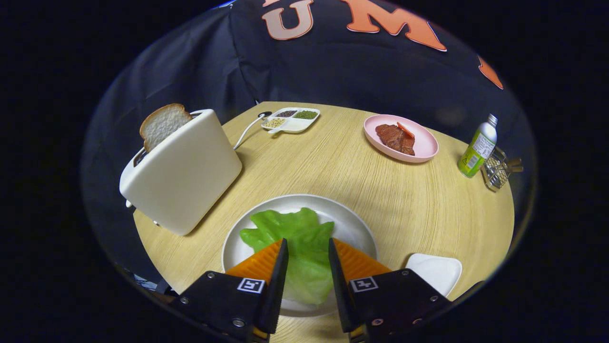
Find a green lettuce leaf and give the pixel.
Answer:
(294, 233)

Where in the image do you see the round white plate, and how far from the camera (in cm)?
(354,226), 19.3 cm

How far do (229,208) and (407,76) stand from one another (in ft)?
2.22

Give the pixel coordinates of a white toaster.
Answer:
[186,176]

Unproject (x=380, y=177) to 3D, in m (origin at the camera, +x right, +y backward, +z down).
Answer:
(0.135, -0.274, -0.001)

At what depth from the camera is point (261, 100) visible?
0.83 metres

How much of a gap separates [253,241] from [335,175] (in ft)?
0.64

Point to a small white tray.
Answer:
[436,271]

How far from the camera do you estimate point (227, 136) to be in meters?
0.46

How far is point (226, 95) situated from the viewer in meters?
0.69

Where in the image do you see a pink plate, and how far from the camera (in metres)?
(423, 142), 0.318 metres

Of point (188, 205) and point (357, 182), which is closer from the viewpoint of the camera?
point (188, 205)

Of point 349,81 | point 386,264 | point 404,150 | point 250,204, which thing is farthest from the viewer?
point 349,81

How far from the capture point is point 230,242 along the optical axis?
0.18 m

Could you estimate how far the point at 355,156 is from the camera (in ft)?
1.06

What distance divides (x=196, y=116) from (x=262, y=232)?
0.771 feet

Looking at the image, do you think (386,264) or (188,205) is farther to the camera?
(188,205)

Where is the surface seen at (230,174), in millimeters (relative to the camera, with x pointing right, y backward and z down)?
(-149, -267, -7)

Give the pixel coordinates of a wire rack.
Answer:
(497,171)

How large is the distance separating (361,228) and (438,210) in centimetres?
16.7

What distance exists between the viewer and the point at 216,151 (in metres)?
0.22

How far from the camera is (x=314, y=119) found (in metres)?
0.41

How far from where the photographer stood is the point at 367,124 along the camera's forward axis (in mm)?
372
